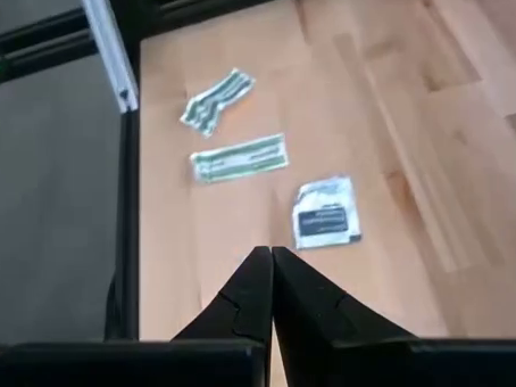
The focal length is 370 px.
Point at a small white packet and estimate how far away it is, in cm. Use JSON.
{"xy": [325, 215], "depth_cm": 28.9}
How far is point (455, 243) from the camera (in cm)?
26.0
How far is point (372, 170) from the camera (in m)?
0.300
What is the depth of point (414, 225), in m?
0.272
